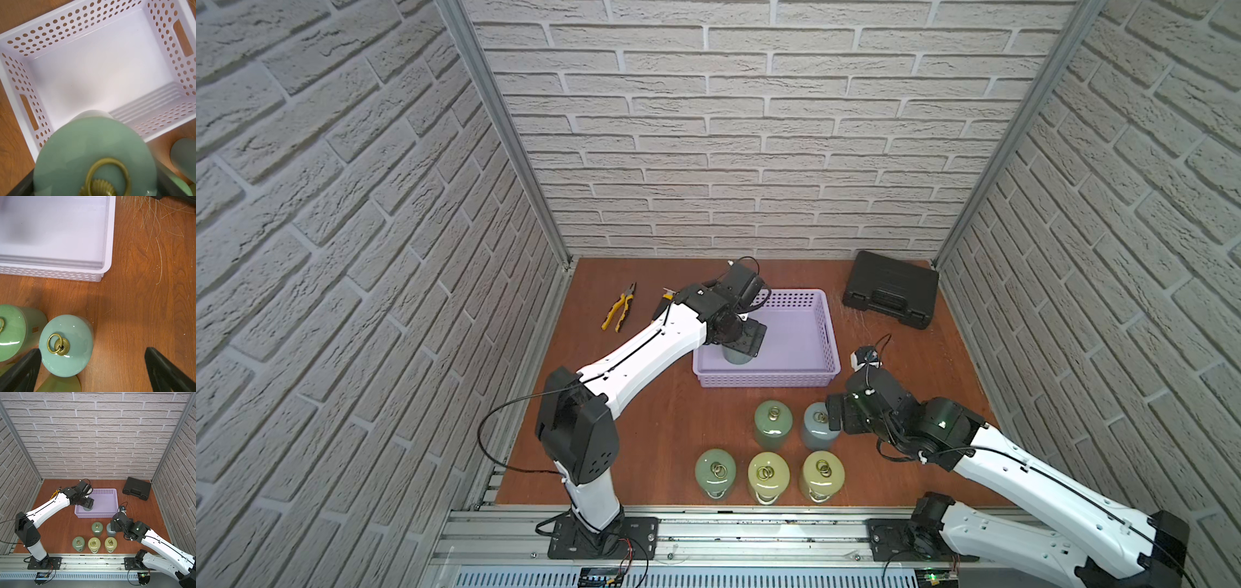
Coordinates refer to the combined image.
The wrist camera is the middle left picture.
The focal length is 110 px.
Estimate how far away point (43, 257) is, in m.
0.28
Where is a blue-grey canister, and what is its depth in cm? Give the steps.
Location: (66, 345)
Opposite edges: (39, 345), (93, 346)
Apparent size = sqrt((93 - 39)^2 + (346 - 345)^2) = 54 px
True size ≈ 7.8 cm
Distance from the camera = focal length * true size / apparent size = 110 * 7.8 / 54 = 15.9 cm
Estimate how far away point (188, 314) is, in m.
0.24
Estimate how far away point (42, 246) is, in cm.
28.1
